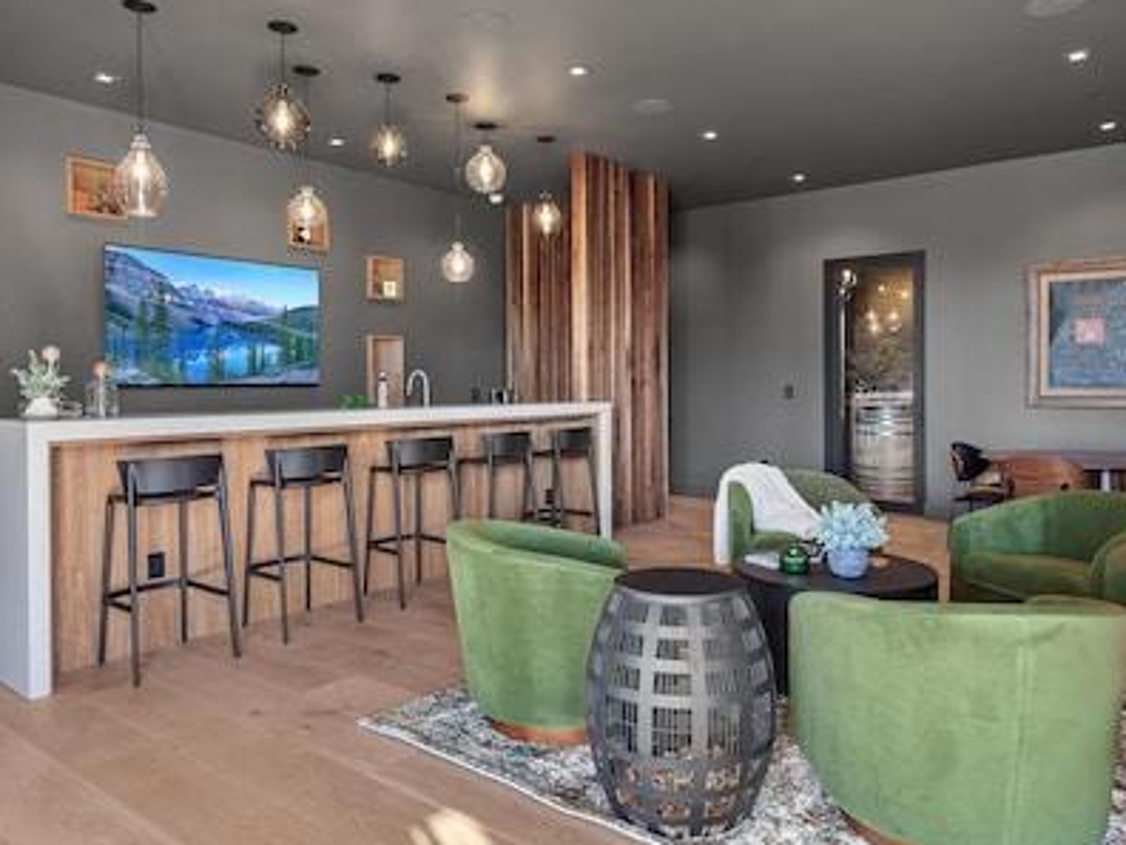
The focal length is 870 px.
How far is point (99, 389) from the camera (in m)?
4.547
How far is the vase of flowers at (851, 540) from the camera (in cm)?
341.5
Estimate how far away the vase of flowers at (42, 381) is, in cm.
419.5
